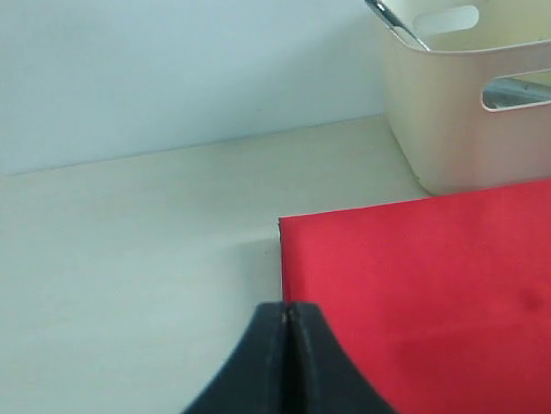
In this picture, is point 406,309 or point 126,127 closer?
point 406,309

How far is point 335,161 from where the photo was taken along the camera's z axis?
2.041ft

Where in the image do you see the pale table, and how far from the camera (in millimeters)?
(105, 289), 477 millimeters

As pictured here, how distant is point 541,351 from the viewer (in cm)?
32.9

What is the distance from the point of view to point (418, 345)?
0.348 metres

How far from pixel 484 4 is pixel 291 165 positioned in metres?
0.322

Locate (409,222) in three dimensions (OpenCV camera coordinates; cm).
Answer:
(11.5, 1.3, 45.7)

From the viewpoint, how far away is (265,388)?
0.081 m

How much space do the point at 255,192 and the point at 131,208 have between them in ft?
0.459

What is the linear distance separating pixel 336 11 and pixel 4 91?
0.422 metres

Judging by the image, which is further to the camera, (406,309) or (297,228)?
(297,228)

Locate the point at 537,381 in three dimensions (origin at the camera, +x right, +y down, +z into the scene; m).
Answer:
(0.152, 0.101, 0.311)

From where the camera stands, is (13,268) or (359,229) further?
(13,268)

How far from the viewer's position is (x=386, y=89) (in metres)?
0.628

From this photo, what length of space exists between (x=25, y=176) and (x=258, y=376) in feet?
2.364

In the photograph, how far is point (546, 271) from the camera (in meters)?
0.389

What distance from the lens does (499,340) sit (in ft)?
1.119

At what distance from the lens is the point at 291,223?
48.1cm
